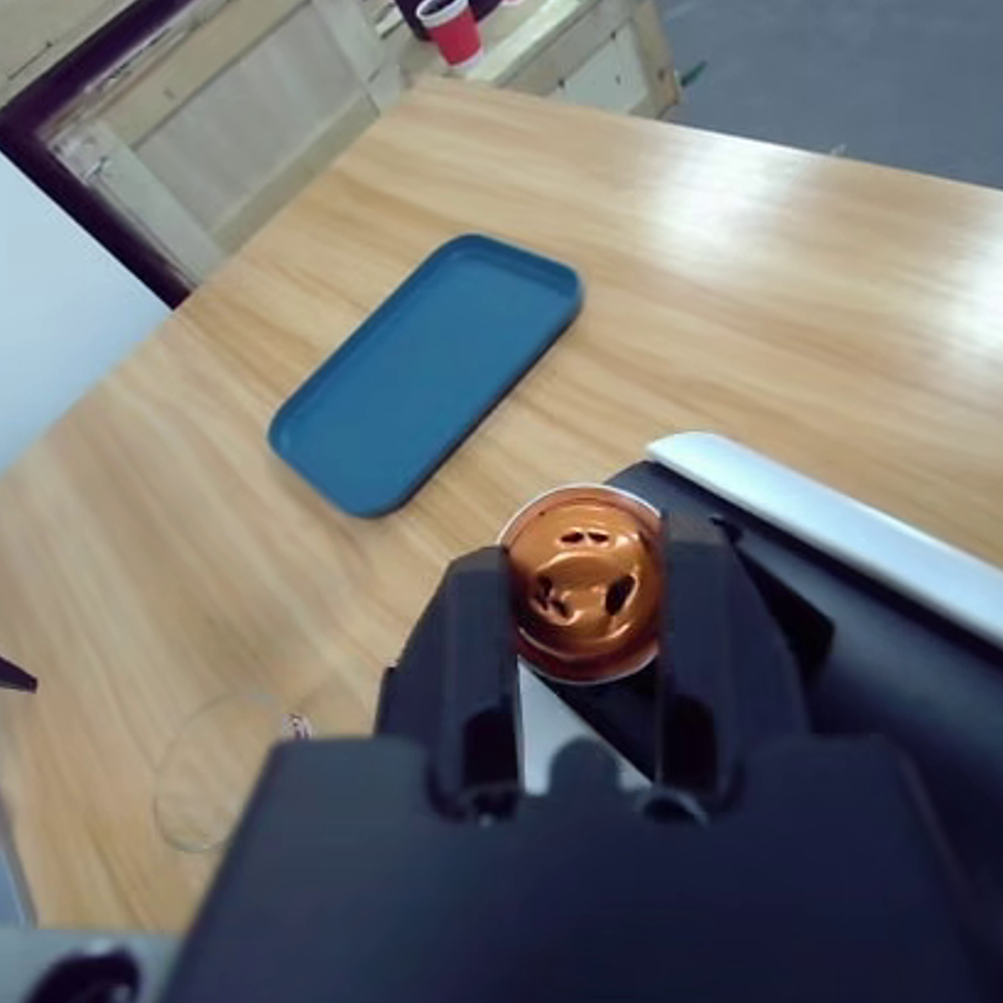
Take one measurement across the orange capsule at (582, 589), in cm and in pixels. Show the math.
Real size ≈ 3.1 cm
Edges: (582, 486), (582, 682)
Apparent size = 682 − 486 = 196 px
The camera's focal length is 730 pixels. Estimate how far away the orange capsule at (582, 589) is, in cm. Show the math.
Distance = focal length × real size ÷ apparent size = 730 × 3.1 ÷ 196 = 11.5 cm
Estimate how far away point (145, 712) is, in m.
0.48
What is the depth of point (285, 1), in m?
0.85
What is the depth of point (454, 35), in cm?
106.9
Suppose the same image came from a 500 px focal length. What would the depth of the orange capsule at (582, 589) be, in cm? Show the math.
Distance = focal length × real size ÷ apparent size = 500 × 3.1 ÷ 196 = 7.9 cm
